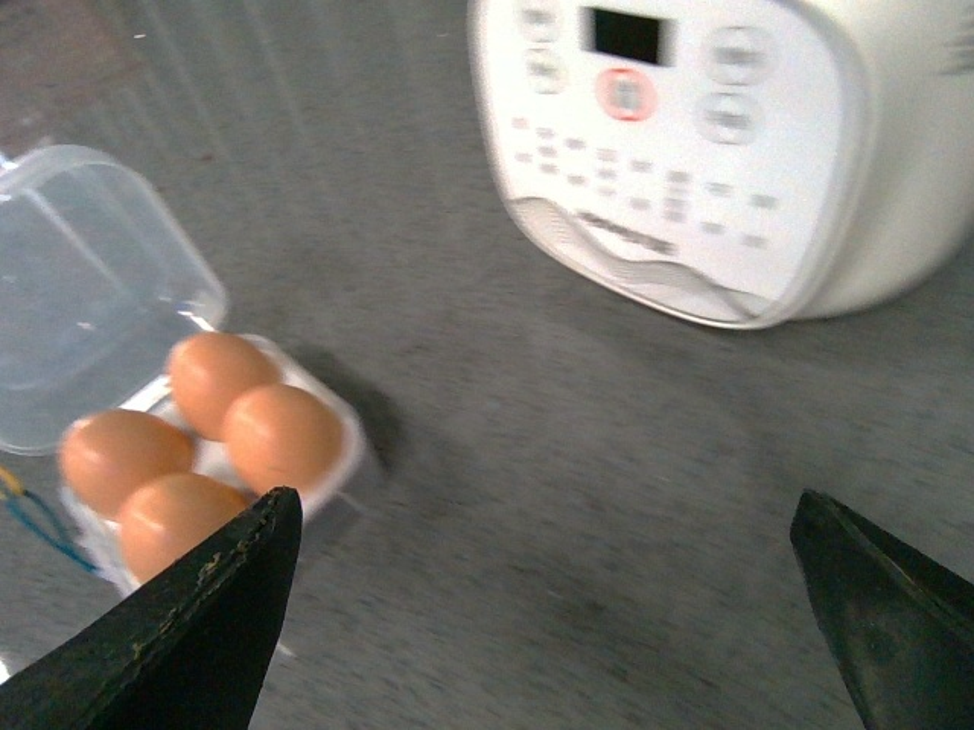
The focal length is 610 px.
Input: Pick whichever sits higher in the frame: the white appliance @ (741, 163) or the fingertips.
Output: the white appliance @ (741, 163)
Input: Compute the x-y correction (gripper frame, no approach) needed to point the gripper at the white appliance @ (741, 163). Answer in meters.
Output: right: 0.071 meters, then up: 0.032 meters
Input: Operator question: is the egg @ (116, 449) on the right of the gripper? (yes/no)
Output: no
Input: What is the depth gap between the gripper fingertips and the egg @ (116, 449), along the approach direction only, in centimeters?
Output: about 10.5 centimeters
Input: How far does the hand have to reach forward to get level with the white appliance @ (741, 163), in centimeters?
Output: about 12.1 centimeters
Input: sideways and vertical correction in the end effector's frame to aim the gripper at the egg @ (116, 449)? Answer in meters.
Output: left: 0.148 meters, then down: 0.068 meters
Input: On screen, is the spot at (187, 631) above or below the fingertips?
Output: below
